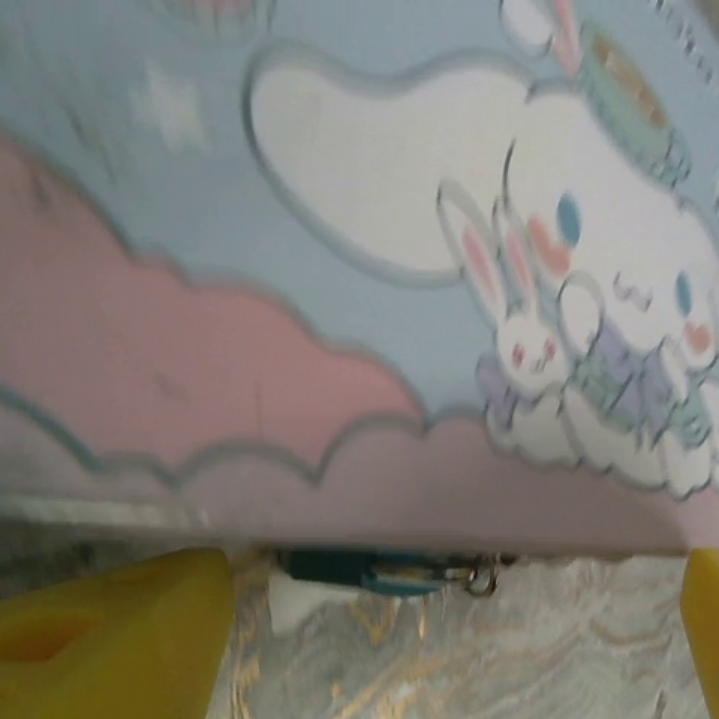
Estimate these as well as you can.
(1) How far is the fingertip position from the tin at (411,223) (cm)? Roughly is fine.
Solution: 6
